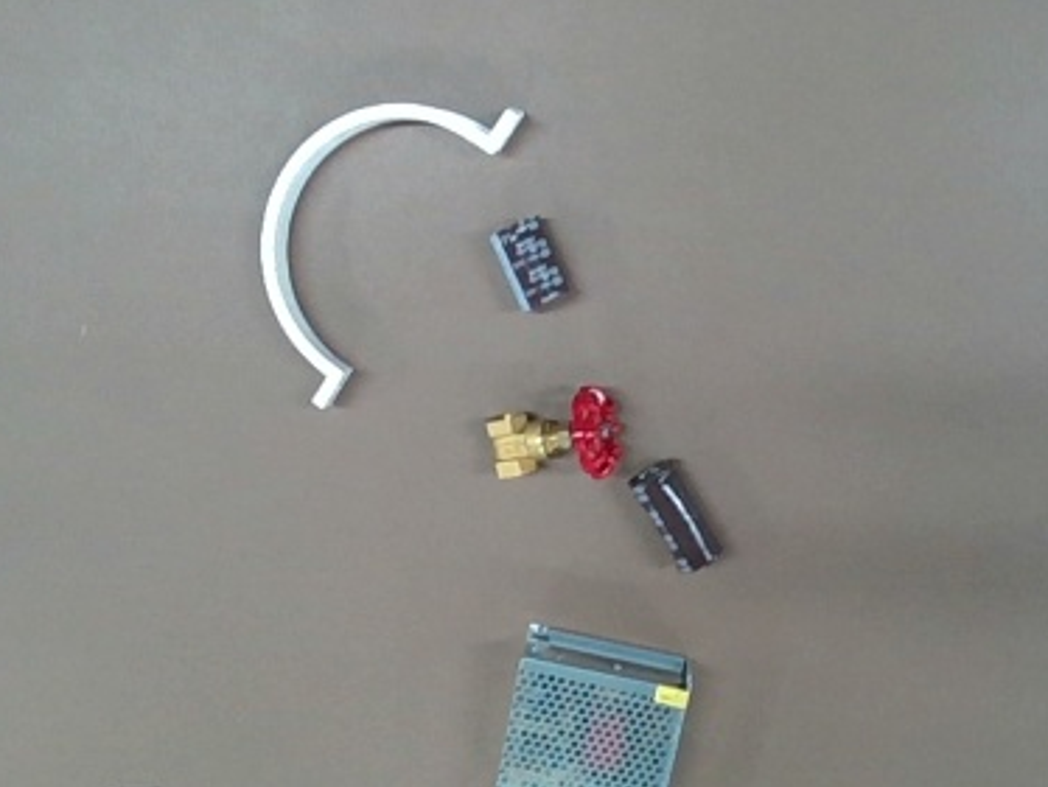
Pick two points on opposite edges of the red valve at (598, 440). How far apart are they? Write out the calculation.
True size ≈ 4.9 cm
Endpoints: (598, 387), (598, 477)
Apparent size = 477 − 387 = 90 px
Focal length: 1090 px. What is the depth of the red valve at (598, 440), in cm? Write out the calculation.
Depth = focal length × true size / apparent size = 1090 × 4.9 / 90 = 59.3 cm
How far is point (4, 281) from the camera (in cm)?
64.4
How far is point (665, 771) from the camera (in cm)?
63.1
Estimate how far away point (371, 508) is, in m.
0.654
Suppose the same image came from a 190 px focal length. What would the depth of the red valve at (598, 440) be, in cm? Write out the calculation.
Depth = focal length × true size / apparent size = 190 × 4.9 / 90 = 10.3 cm
